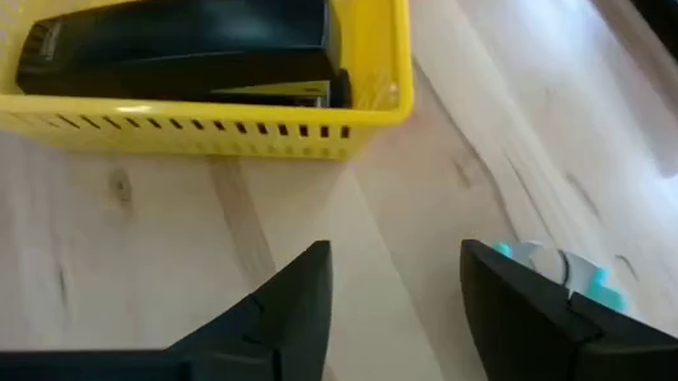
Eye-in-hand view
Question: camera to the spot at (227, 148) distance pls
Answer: 6.7 in

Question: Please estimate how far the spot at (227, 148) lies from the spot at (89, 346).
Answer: 3.5 in

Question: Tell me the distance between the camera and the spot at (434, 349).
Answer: 6.2 in

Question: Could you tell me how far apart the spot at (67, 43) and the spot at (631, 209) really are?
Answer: 9.3 in

